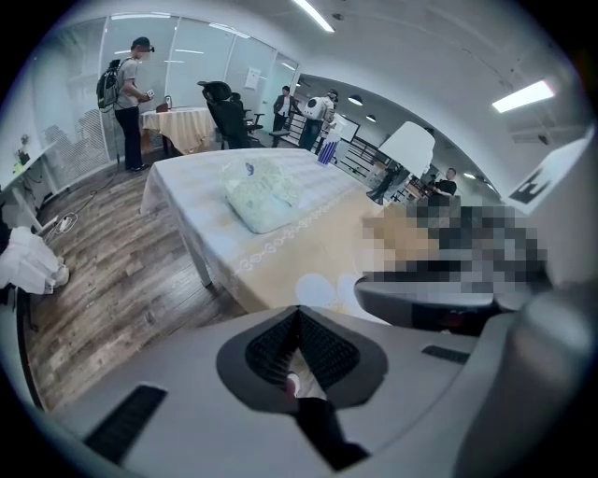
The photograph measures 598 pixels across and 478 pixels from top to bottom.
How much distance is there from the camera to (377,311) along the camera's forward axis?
94 mm

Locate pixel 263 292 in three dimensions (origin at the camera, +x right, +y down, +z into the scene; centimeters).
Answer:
(-4.6, 7.2, 17.8)

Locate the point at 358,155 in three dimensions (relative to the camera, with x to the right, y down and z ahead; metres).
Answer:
(1.592, -2.221, 3.270)

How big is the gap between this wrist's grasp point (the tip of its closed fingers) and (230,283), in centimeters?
14.0

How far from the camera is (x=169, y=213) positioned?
1.02 metres

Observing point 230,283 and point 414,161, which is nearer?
point 230,283

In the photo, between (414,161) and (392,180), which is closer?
(414,161)

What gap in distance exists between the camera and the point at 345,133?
8.099ft

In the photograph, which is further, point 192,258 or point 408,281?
point 192,258

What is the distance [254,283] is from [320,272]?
0.355 feet

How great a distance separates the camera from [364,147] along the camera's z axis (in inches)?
122.01

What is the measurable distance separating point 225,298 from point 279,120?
4.48m

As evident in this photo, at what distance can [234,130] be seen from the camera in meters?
0.95

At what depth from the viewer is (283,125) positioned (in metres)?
3.40

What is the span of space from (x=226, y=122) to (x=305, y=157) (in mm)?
860

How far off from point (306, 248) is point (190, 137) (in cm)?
236.9

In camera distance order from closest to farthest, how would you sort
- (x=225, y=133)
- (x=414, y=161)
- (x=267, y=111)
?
(x=414, y=161)
(x=225, y=133)
(x=267, y=111)

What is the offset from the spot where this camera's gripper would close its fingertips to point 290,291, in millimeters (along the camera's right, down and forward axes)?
(-20, 21, 82)

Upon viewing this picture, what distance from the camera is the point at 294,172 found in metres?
0.48

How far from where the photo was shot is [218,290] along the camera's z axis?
0.81 m

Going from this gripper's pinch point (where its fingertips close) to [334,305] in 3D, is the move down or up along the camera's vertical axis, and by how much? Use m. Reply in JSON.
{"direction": "down", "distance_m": 0.048}

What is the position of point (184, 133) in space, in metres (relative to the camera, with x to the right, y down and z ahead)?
(-1.517, -1.416, 1.307)

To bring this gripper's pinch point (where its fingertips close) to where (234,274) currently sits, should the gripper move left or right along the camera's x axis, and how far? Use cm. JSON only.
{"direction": "left", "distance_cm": 9.6}

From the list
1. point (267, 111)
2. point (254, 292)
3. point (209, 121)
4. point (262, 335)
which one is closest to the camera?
point (262, 335)

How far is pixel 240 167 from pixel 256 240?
0.14 metres

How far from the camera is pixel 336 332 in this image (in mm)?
66

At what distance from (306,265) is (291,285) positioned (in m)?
0.05
